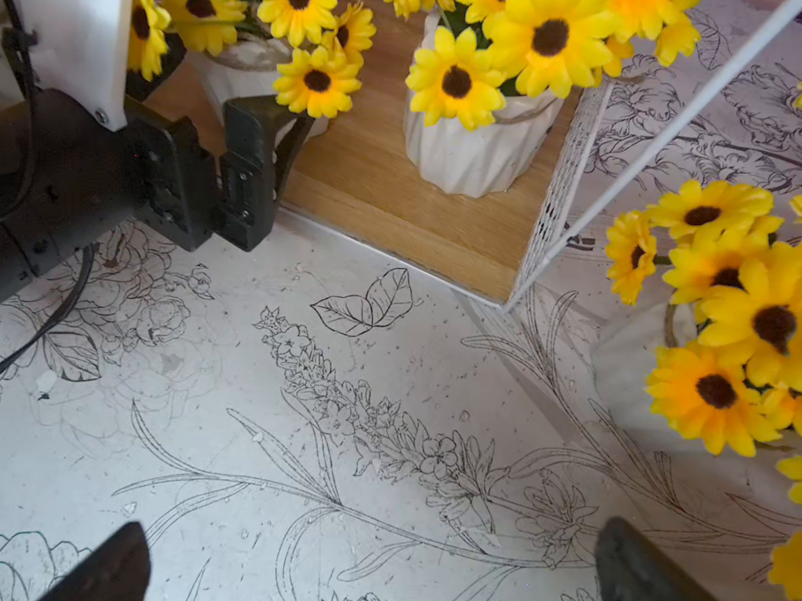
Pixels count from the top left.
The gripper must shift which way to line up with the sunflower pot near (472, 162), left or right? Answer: right
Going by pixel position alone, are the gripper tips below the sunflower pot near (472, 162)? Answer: yes
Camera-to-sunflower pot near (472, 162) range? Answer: 27.2 centimetres
